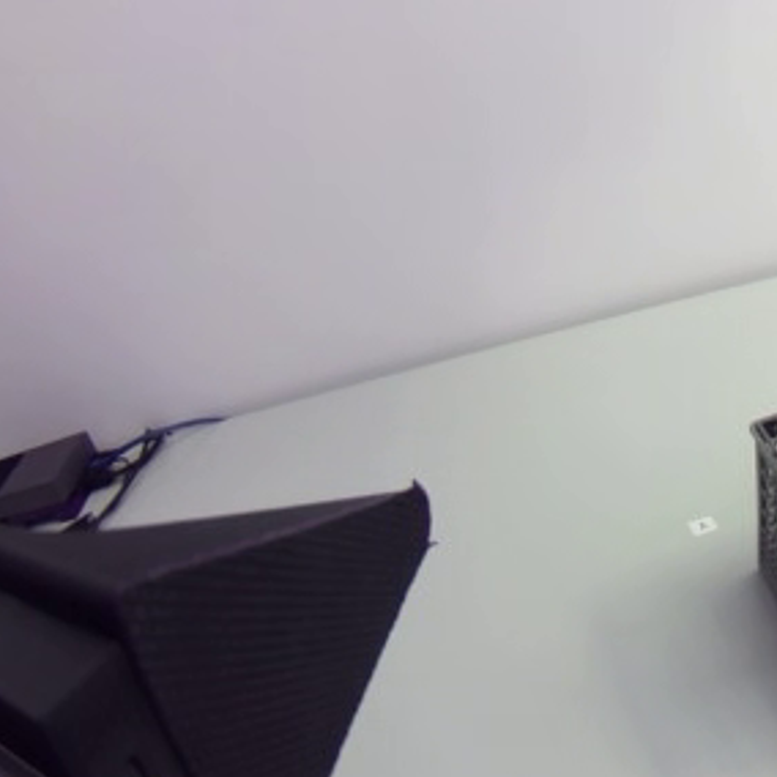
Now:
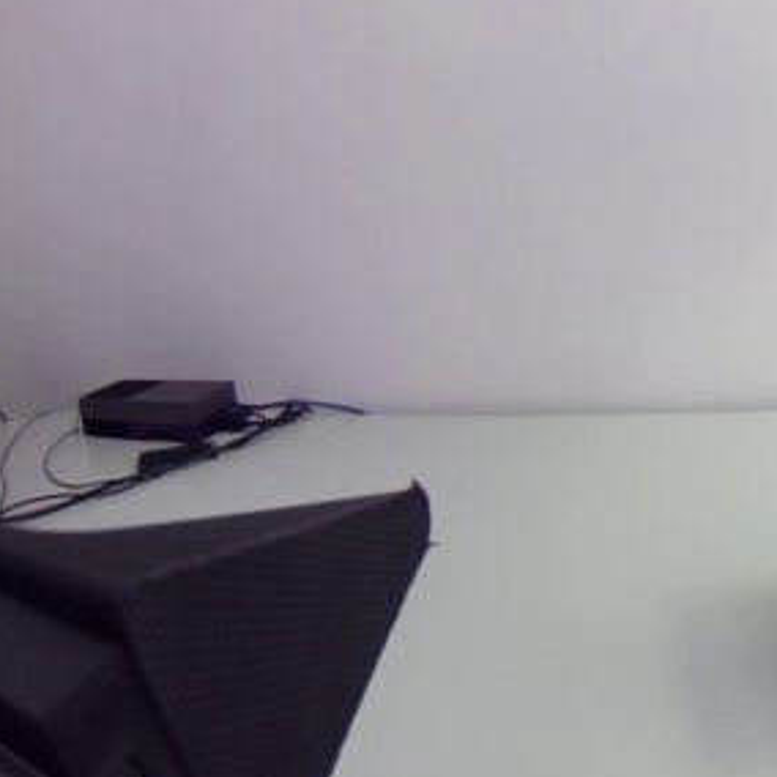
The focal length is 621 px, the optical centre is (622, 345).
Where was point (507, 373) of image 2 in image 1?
[352, 338]
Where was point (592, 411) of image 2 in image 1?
[450, 354]
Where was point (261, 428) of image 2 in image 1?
[128, 475]
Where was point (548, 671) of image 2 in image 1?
[490, 734]
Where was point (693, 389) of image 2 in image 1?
[552, 306]
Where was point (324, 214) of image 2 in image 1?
[119, 225]
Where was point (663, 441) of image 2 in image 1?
[532, 381]
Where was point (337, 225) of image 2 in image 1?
[136, 232]
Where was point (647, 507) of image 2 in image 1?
[534, 483]
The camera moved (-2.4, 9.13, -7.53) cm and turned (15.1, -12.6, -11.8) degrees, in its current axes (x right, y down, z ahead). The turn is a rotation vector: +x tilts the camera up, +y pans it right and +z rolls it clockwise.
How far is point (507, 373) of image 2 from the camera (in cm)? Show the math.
Match in image 1: (352, 338)
Lens distortion: too large to triangulate
Depth by eye ≈ 80.2 cm
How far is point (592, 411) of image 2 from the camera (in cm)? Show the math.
Match in image 1: (450, 354)
Lens distortion: small
Without the rotation = (450, 354) rotated by (-15.1, 12.6, 11.8) degrees = (572, 496)
Disparity in y = 496 − 411 = 85 px
Pixels from centre = 496 − 345 = 151 px
Depth = (focal length × move down − pixels from centre × move ahead) ÷ disparity = (621 × 9.13 − 151 × (-7.53)) ÷ 85 = (5669.73 − (-1137.03)) ÷ 85 = 6806.76 ÷ 85 = 80.1 cm
